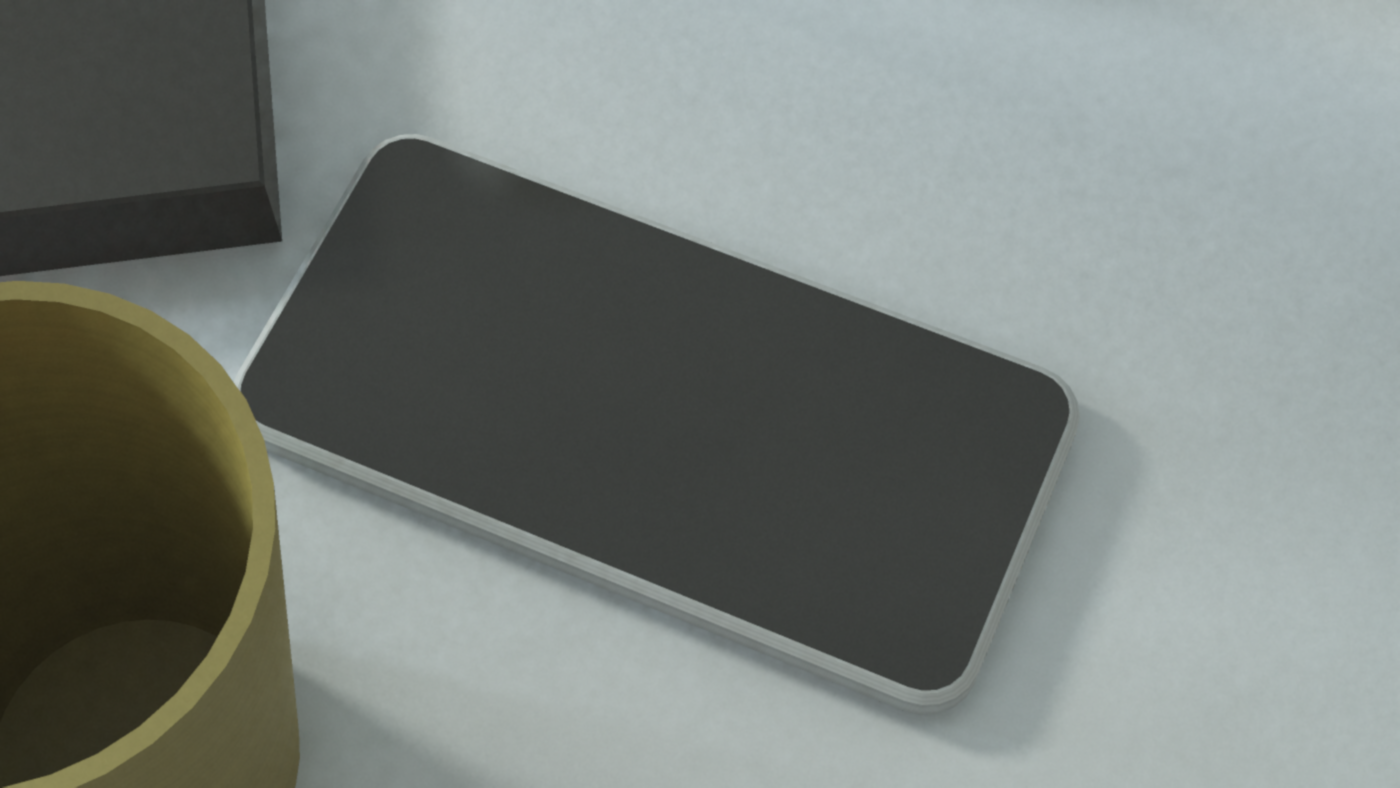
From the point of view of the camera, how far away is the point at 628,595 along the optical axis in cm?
42.0

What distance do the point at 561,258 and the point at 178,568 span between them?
93 millimetres

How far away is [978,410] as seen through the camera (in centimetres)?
43.1

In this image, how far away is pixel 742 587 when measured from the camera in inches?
16.36

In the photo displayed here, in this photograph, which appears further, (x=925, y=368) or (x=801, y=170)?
(x=801, y=170)

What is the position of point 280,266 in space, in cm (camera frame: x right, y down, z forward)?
(-7.9, -2.4, 45.4)

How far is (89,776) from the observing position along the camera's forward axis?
0.31 m

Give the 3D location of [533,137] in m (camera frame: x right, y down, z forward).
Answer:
(-0.032, -0.050, 0.467)

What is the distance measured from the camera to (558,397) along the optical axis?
0.43m

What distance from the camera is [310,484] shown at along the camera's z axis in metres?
0.43

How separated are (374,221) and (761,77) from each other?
0.08 m

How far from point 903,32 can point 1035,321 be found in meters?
0.07

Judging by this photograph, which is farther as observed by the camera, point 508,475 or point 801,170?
point 801,170

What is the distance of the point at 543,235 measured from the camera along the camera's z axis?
17.61 inches

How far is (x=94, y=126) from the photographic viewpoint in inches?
17.43

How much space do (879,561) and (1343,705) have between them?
0.08 meters

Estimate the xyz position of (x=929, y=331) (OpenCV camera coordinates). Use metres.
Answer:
(0.042, -0.011, 0.438)

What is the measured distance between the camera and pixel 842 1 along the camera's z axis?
1.578 ft

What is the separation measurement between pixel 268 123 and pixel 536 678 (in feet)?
0.40

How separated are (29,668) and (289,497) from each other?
0.05 meters
